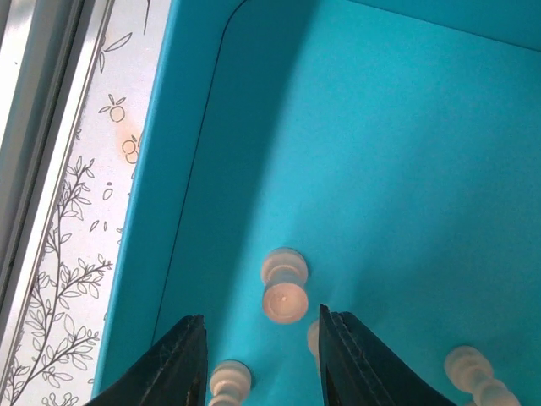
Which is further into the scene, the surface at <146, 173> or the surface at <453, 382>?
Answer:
the surface at <453, 382>
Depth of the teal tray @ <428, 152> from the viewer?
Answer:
129 mm
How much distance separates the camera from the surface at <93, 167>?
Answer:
137 mm
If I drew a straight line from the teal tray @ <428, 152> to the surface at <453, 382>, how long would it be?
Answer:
88 mm
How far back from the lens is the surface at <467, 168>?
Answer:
129 mm
